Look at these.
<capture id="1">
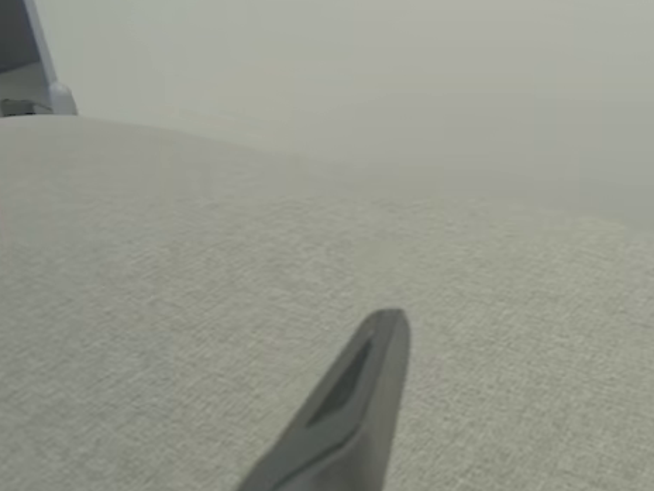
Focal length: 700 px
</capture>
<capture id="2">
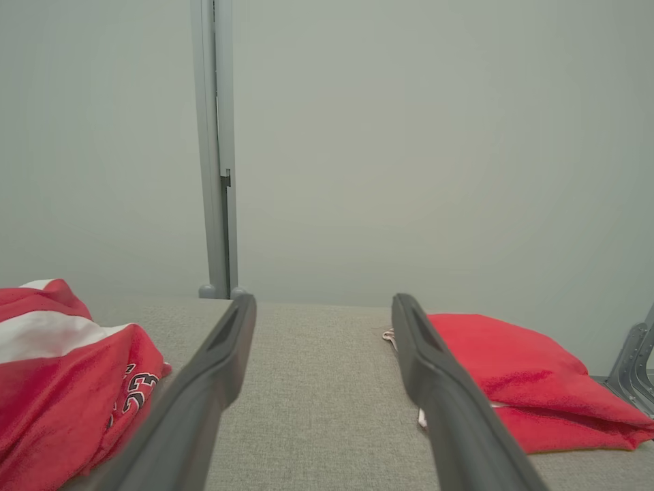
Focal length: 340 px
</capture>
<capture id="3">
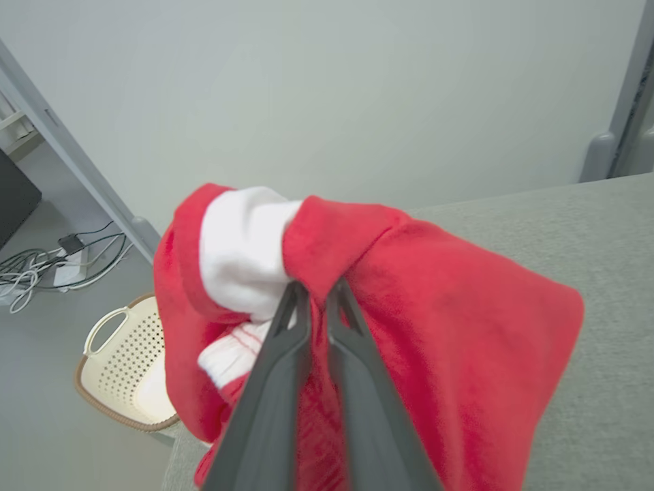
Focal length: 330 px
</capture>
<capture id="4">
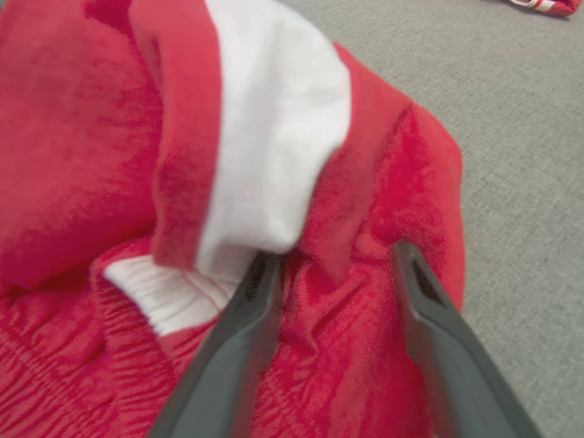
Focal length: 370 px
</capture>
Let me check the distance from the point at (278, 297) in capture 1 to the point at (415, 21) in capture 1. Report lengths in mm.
Looks like 505 mm.

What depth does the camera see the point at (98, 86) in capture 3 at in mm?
562 mm from the camera.

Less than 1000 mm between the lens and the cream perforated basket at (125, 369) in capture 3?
yep

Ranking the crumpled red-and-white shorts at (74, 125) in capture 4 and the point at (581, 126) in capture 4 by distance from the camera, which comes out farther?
Farther: the point at (581, 126) in capture 4

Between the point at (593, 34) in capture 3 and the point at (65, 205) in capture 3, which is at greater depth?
The point at (65, 205) in capture 3 is the farther one.

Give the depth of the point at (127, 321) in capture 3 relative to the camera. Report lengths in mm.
It's roughly 685 mm from the lens.

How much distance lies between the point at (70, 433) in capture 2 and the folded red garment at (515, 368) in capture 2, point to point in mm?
Close to 326 mm.

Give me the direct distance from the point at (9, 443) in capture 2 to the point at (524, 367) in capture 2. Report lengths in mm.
My estimate is 364 mm.

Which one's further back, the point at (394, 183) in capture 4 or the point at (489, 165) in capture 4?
The point at (489, 165) in capture 4 is deeper.

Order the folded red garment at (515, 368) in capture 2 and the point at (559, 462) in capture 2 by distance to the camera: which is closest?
It looks like the point at (559, 462) in capture 2 is nearer.

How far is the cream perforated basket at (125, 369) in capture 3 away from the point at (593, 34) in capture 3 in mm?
~981 mm

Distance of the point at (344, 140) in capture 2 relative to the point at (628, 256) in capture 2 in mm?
Looks like 687 mm.

